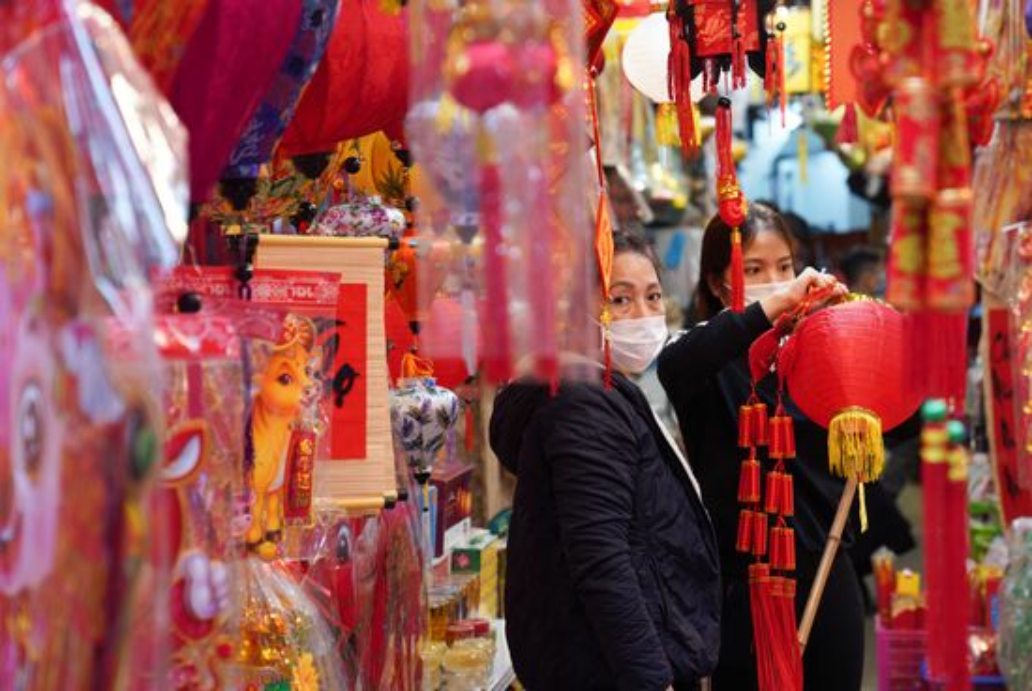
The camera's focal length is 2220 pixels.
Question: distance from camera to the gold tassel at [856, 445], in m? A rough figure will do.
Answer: Approx. 4.40 m

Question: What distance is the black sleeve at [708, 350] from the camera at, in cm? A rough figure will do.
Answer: Approx. 478 cm

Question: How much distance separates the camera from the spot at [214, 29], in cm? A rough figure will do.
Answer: Approx. 311 cm

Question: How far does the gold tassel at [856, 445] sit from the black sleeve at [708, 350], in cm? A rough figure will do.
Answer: Approx. 50 cm

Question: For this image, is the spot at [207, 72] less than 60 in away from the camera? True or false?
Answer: False

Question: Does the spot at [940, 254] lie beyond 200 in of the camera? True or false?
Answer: False

